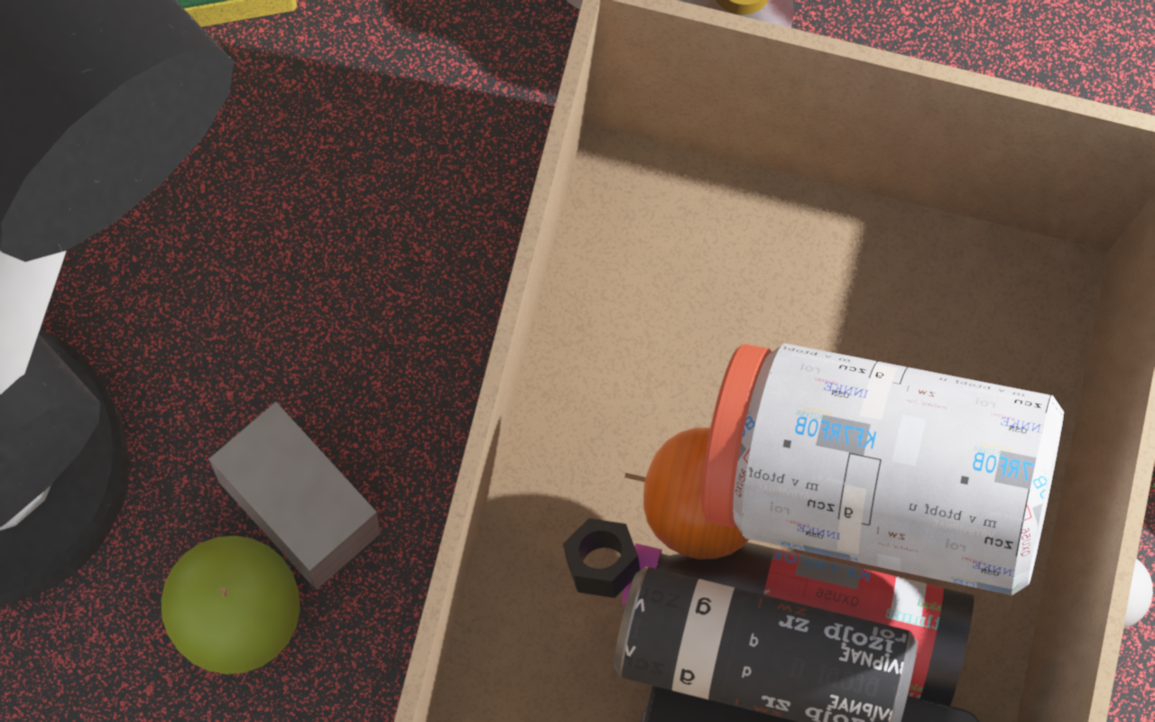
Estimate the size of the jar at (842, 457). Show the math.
Real size ~ 14.7 cm
Edges: (709, 431), (1046, 498)
Size in pixels = sqrt((1046 - 709)**2 + (498 - 431)**2) = 344 px
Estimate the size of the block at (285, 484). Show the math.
Real size ~ 8.5 cm
Edges: (239, 432), (352, 558)
Size in pixels = sqrt((352 - 239)**2 + (558 - 432)**2) = 169 px
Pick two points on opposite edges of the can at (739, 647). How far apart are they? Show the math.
Real size ~ 13.3 cm
Edges: (621, 619), (907, 688)
Size in pixels = sqrt((907 - 621)**2 + (688 - 619)**2) = 294 px
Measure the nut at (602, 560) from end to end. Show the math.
Real size ~ 4.0 cm
Edges: (588, 519), (615, 596)
Size in pixels = sqrt((615 - 588)**2 + (596 - 519)**2) = 82 px
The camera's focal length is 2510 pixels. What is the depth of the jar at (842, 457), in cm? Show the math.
Distance = focal length * real size / size in pixels = 2510 * 14.7 / 344 = 107.3 cm
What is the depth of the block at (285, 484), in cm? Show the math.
Distance = focal length * real size / size in pixels = 2510 * 8.5 / 169 = 126.2 cm
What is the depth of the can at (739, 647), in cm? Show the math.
Distance = focal length * real size / size in pixels = 2510 * 13.3 / 294 = 113.5 cm
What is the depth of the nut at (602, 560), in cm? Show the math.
Distance = focal length * real size / size in pixels = 2510 * 4.0 / 82 = 122.4 cm
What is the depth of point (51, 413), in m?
1.077
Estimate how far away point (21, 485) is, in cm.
112.5
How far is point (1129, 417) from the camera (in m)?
1.166
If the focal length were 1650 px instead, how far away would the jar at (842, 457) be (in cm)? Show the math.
Distance = focal length * real size / size in pixels = 1650 * 14.7 / 344 = 70.5 cm
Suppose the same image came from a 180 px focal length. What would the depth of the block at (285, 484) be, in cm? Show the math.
Distance = focal length * real size / size in pixels = 180 * 8.5 / 169 = 9.1 cm
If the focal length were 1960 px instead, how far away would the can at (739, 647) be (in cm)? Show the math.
Distance = focal length * real size / size in pixels = 1960 * 13.3 / 294 = 88.7 cm
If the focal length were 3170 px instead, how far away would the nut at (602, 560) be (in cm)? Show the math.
Distance = focal length * real size / size in pixels = 3170 * 4.0 / 82 = 154.6 cm
